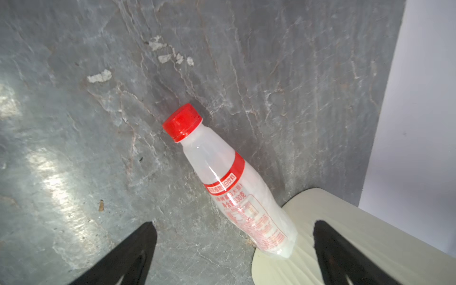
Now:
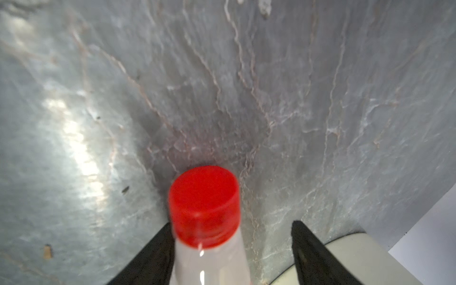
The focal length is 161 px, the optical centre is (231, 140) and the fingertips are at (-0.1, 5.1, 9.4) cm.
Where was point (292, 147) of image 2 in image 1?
[228, 124]
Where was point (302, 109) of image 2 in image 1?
[225, 102]
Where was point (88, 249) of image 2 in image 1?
[122, 204]
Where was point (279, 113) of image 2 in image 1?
[213, 106]
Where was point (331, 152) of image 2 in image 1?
[255, 124]
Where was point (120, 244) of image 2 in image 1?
[140, 200]
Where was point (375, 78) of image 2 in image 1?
[260, 80]
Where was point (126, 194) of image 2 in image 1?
[141, 162]
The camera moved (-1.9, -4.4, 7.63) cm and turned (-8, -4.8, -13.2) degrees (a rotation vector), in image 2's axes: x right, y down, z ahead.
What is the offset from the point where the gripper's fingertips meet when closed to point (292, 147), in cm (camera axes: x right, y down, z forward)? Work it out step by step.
In image 1: (228, 124)
Lens distortion: small
Corrected for the turn = (228, 124) rotated by (8, 4.8, 13.2) degrees = (248, 102)
Parallax in y = 102 - 147 = -45 px
Pixels from centre = 102 - 140 = -38 px
Depth = (focal length * move down - pixels from centre * move ahead) / parallax = (161 * (-4.4) - (-38) * 7.63) / (-45) = (-708.4 - (-289.94)) / (-45) = -418.46 / (-45) = 9.3 cm
Right of the camera = (x - centre x) * depth / focal length = (292 - 231) * 9.3 / 161 = 3.5 cm
Down from the camera = (y - centre y) * depth / focal length = (147 - 140) * 9.3 / 161 = 0.4 cm
From the fingertips = (right, down, depth) - fingertips = (3.5, 0.4, 9.3) - (-0.1, 5.1, 9.4) = (3.6, -4.7, -0.1) cm
Would closing now pinch that exact spot? no
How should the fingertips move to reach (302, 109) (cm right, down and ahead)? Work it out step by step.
In image 1: (225, 102)
Lens distortion: small
Corrected for the turn = (225, 102) rotated by (8, 4.8, 13.2) degrees = (250, 79)
Parallax in x = 250 - 302 = -52 px
Pixels from centre = 250 - 231 = 19 px
Depth = (focal length * move right - pixels from centre * move ahead) / parallax = (161 * (-1.9) - 19 * 7.63) / (-52) = (-305.9 - 144.97) / (-52) = -450.87 / (-52) = 8.7 cm
Right of the camera: about 3.8 cm
Down from the camera: about -1.5 cm
From the fingertips = (right, down, depth) - fingertips = (3.8, -1.5, 8.7) - (-0.1, 5.1, 9.4) = (3.9, -6.6, -0.7) cm
Would closing now pinch that exact spot? no
